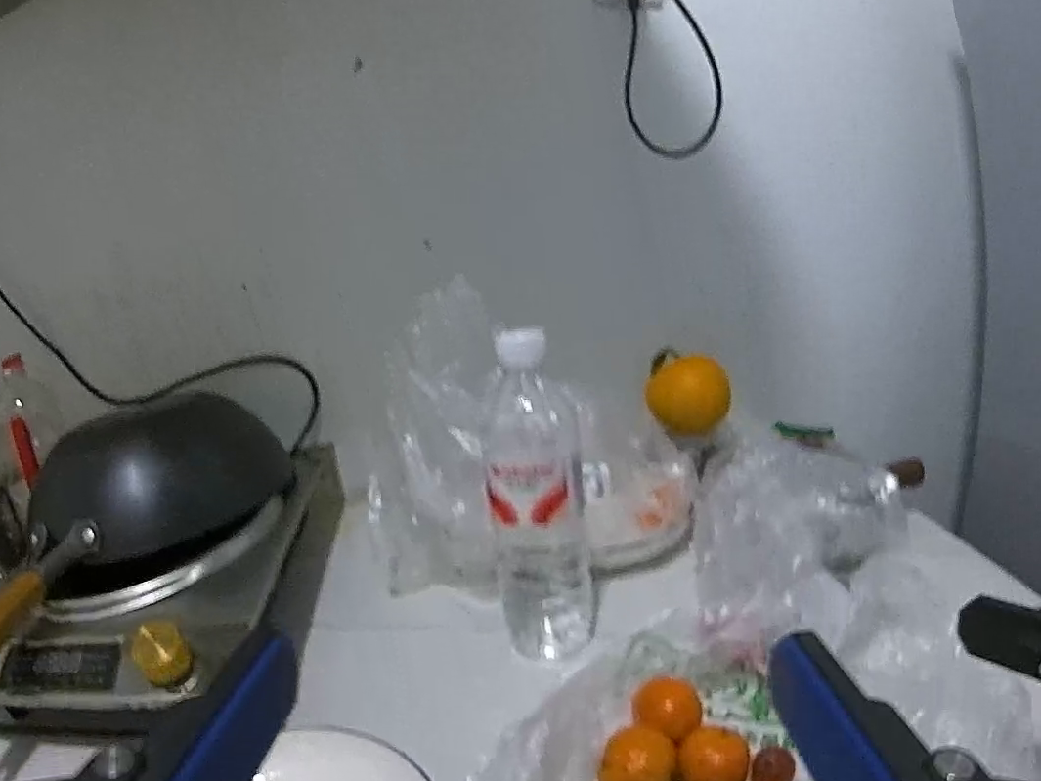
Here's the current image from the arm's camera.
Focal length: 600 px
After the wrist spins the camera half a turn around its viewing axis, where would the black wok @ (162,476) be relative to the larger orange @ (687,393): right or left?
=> right
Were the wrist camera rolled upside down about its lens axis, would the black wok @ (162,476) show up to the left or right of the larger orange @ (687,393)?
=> right
